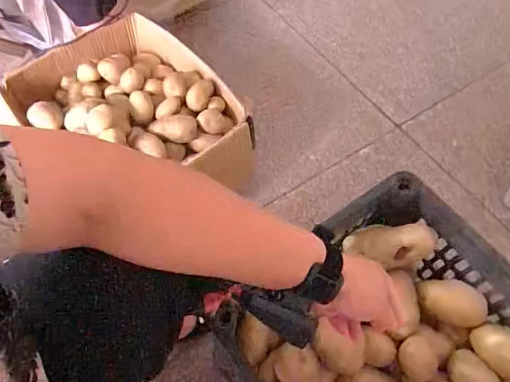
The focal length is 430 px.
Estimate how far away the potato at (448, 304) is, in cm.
57.1
